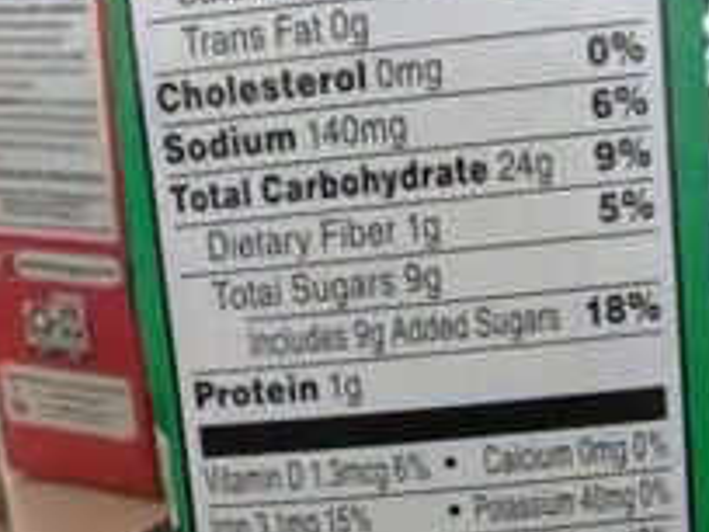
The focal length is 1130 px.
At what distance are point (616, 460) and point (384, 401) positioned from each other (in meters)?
0.018

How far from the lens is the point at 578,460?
3.39 inches

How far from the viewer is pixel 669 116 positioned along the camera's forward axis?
84mm

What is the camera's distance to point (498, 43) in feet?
0.274

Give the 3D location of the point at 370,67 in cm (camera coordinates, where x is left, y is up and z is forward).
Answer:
(-0.1, 1.4, 8.4)

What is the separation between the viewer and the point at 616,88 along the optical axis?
0.275ft

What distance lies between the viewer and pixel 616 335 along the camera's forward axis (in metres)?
0.085

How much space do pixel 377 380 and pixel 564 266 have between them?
0.054ft

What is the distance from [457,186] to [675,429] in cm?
2.5

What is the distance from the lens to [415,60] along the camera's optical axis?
84mm

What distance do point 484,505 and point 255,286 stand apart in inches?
0.97

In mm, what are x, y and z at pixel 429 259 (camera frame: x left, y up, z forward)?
(-6, 0, 85)

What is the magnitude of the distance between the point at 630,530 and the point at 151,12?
0.175 feet

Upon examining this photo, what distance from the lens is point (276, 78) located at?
0.276 ft

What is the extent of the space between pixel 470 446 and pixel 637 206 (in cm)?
2.2

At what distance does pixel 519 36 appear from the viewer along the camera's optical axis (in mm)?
84

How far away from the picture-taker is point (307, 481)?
0.087m

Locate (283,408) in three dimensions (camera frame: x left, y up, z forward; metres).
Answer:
(0.006, -0.011, 0.086)
